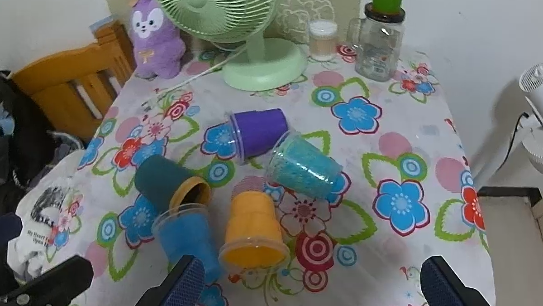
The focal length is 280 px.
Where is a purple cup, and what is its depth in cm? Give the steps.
Pixel: (257, 129)
Edges: (255, 110), (265, 153)
Apparent span = sqrt((265 - 255)**2 + (153 - 110)**2) = 44 px
Physical span ~ 6.1 cm
Depth = focal length * physical span / apparent span = 280 * 6.1 / 44 = 38.8 cm
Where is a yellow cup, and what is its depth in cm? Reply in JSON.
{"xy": [254, 240], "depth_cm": 26.2}
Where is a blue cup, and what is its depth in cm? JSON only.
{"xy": [181, 230], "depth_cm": 27.7}
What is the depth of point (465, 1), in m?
0.448
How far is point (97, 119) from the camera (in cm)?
74.3
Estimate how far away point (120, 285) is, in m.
0.300
